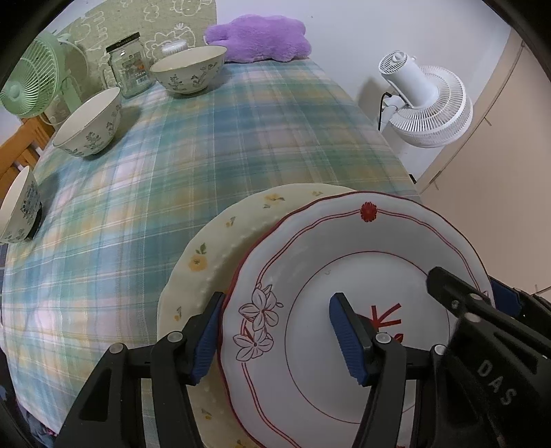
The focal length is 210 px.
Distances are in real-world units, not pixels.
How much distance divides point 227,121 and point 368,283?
0.803 ft

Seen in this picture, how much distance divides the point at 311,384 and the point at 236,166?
0.20 m

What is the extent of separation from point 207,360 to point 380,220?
0.423 ft

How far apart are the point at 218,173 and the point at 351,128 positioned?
0.605 ft

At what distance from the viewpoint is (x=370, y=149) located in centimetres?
22.9

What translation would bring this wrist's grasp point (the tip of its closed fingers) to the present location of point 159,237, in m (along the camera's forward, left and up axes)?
(0.039, 0.106, 0.037)

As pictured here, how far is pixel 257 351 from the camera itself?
3.75 inches

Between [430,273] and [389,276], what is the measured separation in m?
0.03

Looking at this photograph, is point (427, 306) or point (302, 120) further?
point (302, 120)

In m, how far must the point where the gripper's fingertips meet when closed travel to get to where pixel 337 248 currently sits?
0.05

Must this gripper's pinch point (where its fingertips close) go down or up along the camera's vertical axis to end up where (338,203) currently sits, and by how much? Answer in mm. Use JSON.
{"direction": "up", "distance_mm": 58}

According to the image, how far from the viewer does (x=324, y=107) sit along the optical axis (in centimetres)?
26.1

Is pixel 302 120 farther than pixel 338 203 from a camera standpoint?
Yes

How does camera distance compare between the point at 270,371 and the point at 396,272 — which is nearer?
the point at 270,371

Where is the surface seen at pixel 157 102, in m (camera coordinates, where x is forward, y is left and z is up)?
(0.262, 0.205, 0.236)

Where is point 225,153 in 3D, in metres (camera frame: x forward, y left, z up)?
(0.210, 0.057, 0.093)

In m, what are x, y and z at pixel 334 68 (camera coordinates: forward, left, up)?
(0.446, -0.165, 0.497)

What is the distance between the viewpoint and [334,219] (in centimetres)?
12.7

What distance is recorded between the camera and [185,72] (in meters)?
0.20

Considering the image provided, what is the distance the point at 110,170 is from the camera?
200 mm

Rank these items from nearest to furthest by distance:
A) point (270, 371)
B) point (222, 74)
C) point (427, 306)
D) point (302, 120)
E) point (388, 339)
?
point (388, 339) < point (270, 371) < point (427, 306) < point (302, 120) < point (222, 74)

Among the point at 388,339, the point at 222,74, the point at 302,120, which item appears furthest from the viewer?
the point at 222,74

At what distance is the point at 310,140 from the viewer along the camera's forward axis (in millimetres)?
226

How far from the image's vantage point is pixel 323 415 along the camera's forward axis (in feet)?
0.28

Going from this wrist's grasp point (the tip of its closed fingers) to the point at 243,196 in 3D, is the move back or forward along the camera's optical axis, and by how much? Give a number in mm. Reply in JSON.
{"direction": "forward", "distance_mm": 59}

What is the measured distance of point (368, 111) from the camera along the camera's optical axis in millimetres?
611

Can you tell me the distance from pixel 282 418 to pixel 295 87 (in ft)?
1.31
